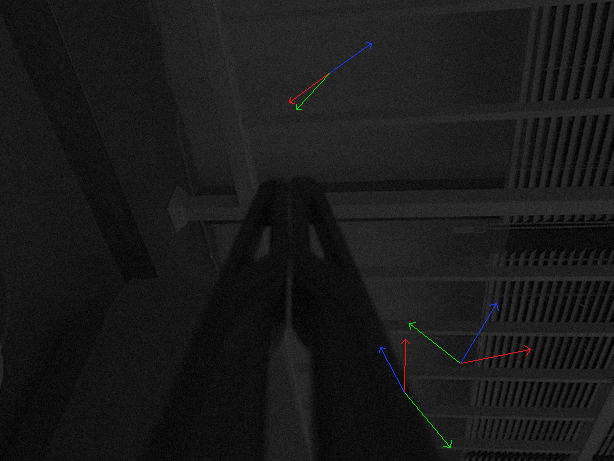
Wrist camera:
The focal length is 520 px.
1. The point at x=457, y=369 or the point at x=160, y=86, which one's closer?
The point at x=160, y=86.
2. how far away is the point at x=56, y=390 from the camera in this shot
68.2 cm.
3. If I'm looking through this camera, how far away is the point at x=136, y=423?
62.1 cm.
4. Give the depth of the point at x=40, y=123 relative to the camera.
74.2 cm.
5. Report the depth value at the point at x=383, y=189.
108.9 cm.
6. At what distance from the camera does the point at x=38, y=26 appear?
66.2 cm.
